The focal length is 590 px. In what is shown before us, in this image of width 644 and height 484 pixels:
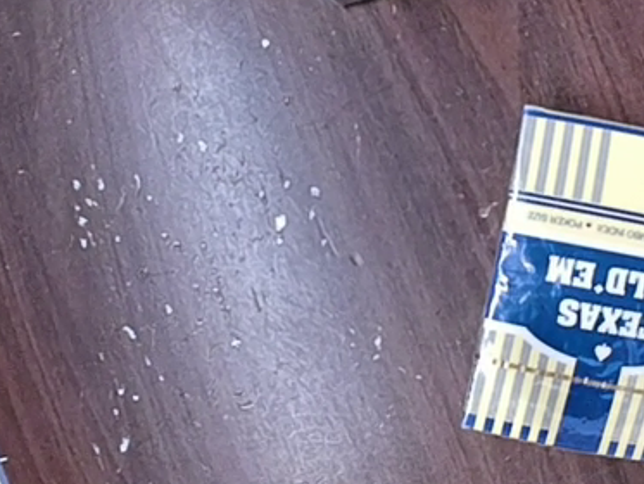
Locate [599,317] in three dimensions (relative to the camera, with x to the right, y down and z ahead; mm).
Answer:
(72, 20, 140)

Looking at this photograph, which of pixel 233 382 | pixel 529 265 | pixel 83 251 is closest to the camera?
pixel 529 265

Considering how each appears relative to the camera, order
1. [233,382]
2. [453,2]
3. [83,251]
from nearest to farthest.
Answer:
[453,2], [233,382], [83,251]

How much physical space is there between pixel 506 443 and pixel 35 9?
259 millimetres

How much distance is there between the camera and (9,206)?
0.775 feet

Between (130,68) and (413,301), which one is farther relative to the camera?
(130,68)

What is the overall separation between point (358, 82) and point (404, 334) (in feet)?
0.266

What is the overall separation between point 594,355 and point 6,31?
274mm

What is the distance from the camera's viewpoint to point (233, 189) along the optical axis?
19.8 cm

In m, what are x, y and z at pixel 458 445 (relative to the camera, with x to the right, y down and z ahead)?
(0.042, 0.065, 0.175)

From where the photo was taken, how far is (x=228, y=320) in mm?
200

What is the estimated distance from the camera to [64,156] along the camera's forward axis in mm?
224

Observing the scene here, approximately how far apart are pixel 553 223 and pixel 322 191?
0.246 ft

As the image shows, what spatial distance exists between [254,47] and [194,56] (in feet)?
0.081

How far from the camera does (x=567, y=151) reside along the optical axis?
14.2 cm

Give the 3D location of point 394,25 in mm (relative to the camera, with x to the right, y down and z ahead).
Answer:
(22, -69, 178)

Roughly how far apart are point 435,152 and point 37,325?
0.180 metres

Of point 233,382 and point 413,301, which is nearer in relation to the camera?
point 413,301

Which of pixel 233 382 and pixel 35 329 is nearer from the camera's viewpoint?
pixel 233 382

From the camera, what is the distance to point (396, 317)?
180 mm

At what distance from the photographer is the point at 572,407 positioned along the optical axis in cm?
14.3

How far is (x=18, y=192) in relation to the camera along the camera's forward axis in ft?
0.768

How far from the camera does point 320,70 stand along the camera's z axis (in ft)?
0.612
